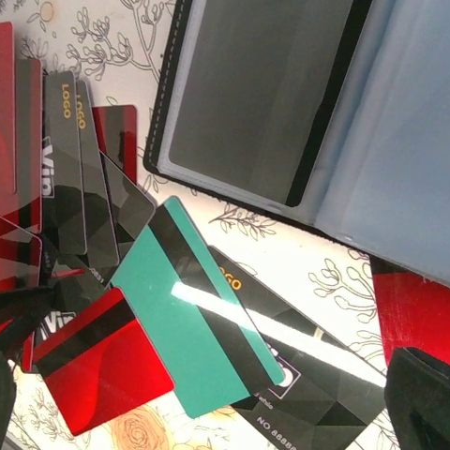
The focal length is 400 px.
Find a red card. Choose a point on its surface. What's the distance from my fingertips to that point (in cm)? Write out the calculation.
Where the fingertips would meet: at (203, 371), depth ≈ 9.5 cm
Red card: at (103, 370), depth ≈ 20.2 cm
Ahead = object depth - fingertip depth = 20.2 - 9.5 = 10.7 cm
Right of the fingertips ≈ -4.8 cm
Down from the fingertips ≈ 3.8 cm
Distance = sqrt(ahead^2 + right^2 + down^2) = sqrt(10.7^2 + (-4.8)^2 + 3.8^2) = 12.3 cm
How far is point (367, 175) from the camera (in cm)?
11.9
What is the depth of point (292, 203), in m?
0.134
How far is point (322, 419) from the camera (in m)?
0.149
